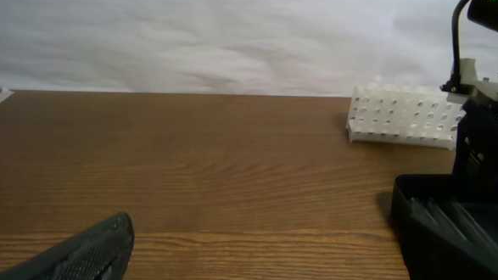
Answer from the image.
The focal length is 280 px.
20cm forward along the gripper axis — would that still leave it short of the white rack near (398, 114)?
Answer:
Yes.
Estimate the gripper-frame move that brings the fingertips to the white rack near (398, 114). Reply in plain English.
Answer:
The hand-frame displacement from the fingertips to the white rack near (398, 114) is 7.9in to the right, 4.4in down and 14.4in forward.
